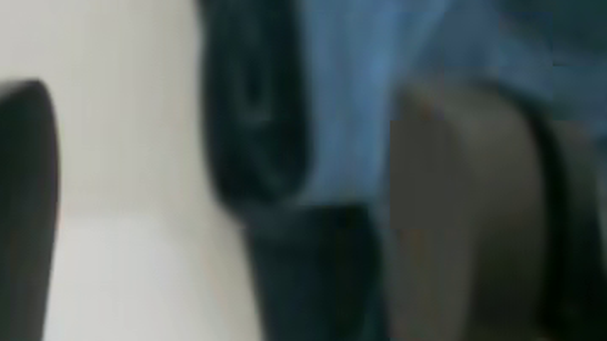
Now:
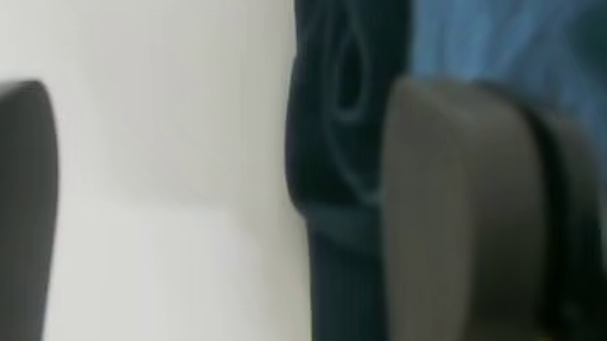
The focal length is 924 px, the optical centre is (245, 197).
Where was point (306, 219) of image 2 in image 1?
[238, 220]
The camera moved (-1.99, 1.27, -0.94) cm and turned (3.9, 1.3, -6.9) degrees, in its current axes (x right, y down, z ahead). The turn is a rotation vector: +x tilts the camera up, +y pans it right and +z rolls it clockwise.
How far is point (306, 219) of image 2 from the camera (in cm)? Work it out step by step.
Same point in image 1: (238, 220)
Lens distortion: small
With the camera's turn undone = (238, 220) rotated by (-3.9, -1.3, 6.9) degrees = (210, 281)
Parallax in x = 210 - 306 = -96 px
Pixels from centre = 210 - 245 = -35 px
Depth = (focal length * move right - pixels from centre * move ahead) / parallax = (924 * (-1.99) - (-35) * (-0.94)) / (-96) = (-1838.76 - 32.9) / (-96) = -1871.66 / (-96) = 19.5 cm
